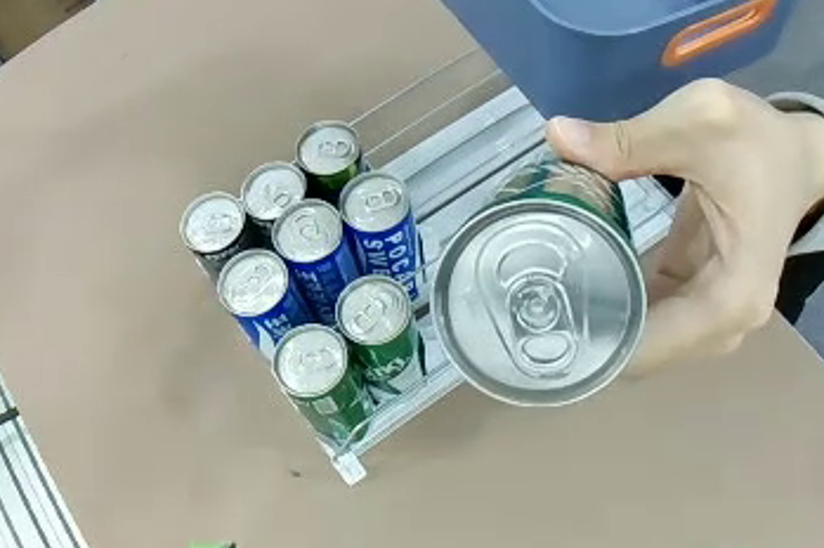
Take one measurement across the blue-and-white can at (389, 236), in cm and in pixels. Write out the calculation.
Actual size ~ 4.8 cm
Edges: (354, 247), (417, 229)
Apparent size = sqrt((417 - 354)**2 + (247 - 229)**2) = 66 px
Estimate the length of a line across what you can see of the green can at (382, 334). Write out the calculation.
Actual size ~ 4.6 cm
Edges: (351, 349), (413, 321)
Apparent size = sqrt((413 - 351)**2 + (349 - 321)**2) = 68 px
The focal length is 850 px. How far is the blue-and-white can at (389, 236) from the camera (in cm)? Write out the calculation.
Distance from the camera = focal length * actual size / apparent size = 850 * 4.8 / 66 = 61.8 cm
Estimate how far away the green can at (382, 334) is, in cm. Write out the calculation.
Distance from the camera = focal length * actual size / apparent size = 850 * 4.6 / 68 = 57.5 cm
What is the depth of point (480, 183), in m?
0.76
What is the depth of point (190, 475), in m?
0.68
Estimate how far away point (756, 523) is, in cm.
63.7
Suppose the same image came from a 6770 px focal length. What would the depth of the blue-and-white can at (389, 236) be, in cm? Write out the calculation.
Distance from the camera = focal length * actual size / apparent size = 6770 * 4.8 / 66 = 492.4 cm
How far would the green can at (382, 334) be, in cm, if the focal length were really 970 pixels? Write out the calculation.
Distance from the camera = focal length * actual size / apparent size = 970 * 4.6 / 68 = 65.6 cm
